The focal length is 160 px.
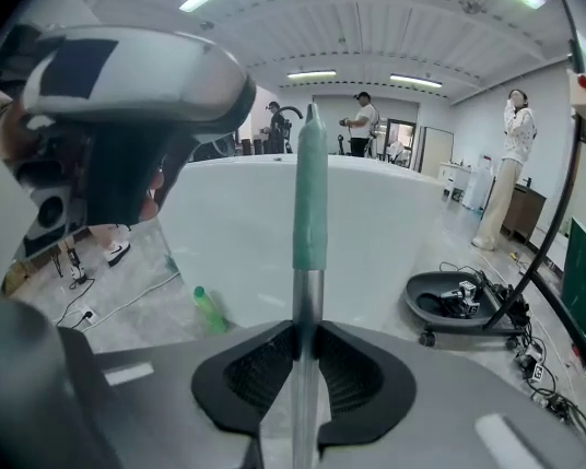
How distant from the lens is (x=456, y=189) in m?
2.671

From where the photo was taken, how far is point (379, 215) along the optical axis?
0.736 ft

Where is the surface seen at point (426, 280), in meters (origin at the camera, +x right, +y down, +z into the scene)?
(0.638, 0.213, 0.628)

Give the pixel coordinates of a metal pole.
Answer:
(305, 342)

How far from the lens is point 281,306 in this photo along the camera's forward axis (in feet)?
1.337

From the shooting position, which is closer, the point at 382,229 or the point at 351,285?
the point at 382,229

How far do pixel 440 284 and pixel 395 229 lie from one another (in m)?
0.702

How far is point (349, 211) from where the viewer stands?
0.782 ft

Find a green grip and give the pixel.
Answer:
(311, 188)

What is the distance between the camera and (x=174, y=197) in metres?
0.393

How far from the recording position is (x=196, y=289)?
486 mm

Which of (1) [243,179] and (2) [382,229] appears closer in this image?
(2) [382,229]

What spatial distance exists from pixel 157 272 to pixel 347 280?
1088 millimetres

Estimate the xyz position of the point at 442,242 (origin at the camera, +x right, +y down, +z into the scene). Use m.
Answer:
(1.327, 0.046, 1.150)

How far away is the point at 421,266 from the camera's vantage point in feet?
2.900

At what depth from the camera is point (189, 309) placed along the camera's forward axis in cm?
63.4

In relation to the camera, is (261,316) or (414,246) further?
(261,316)

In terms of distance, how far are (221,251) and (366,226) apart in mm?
340

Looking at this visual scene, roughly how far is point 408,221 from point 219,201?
1.138ft
